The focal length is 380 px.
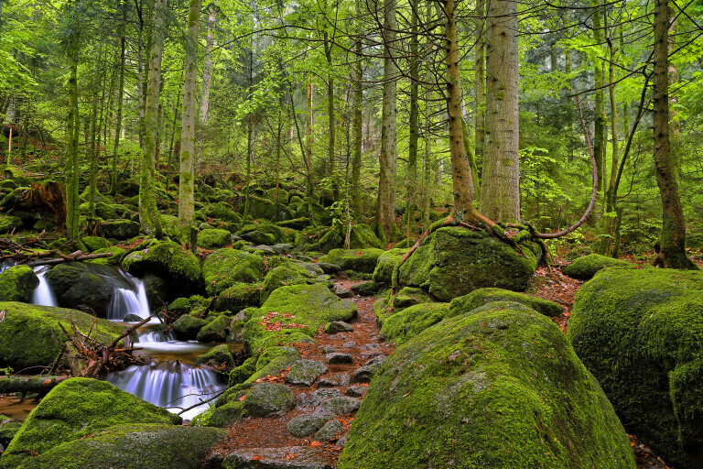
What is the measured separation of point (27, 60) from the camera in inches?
971

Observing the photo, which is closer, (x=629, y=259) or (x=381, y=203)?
(x=629, y=259)

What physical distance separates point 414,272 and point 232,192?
17.0m

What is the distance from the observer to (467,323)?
255 centimetres

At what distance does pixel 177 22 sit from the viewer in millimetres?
13102

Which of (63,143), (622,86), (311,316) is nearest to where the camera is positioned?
(311,316)

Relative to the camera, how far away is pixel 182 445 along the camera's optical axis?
2.96 m

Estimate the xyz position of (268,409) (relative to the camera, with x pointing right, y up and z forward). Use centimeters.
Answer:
(-83, -175, 378)

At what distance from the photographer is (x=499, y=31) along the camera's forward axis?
7098 millimetres

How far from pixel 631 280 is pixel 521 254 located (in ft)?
8.38

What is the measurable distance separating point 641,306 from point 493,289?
162 centimetres

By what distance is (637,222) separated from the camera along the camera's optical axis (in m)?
13.7

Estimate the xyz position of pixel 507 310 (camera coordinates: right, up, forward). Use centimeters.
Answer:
(103, -50, 249)

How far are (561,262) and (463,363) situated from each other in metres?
6.97

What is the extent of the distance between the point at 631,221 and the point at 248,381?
51.7 ft

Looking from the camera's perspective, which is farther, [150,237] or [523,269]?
[150,237]

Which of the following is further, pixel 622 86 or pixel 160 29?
pixel 160 29

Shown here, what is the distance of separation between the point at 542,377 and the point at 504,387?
391mm

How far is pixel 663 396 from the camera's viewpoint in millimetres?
2812

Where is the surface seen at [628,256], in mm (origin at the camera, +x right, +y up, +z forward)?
(8925, -693, 12156)

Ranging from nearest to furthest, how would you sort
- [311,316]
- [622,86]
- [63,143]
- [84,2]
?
[311,316] → [622,86] → [84,2] → [63,143]

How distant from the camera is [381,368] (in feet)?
9.20

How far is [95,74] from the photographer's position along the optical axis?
524 inches
